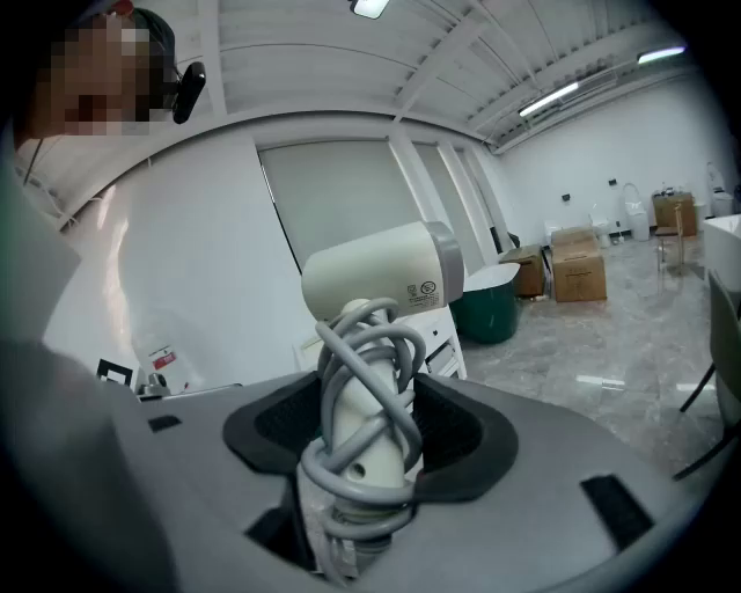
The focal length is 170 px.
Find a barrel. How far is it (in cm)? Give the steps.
Location: (382, 278)
Edges: (304, 295), (461, 256)
Size in pixels = sqrt((461 - 304)**2 + (295 - 256)**2) = 162 px
True size ~ 11.0 cm
Depth = focal length * true size / size in pixels = 170 * 11.0 / 162 = 11.5 cm
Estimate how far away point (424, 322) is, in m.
1.038
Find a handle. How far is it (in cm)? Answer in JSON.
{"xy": [361, 405], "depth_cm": 7.0}
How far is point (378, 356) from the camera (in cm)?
8.7
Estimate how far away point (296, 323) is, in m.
1.167
